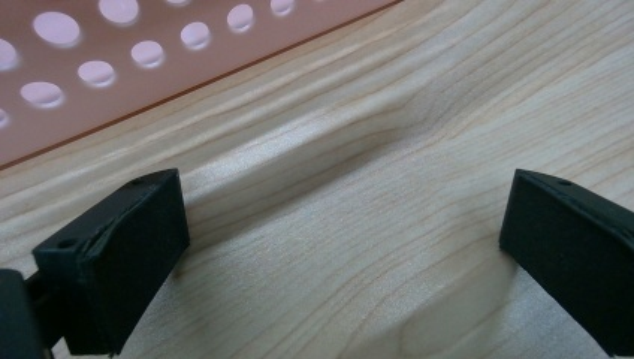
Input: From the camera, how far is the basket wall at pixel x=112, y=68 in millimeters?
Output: about 94 millimeters
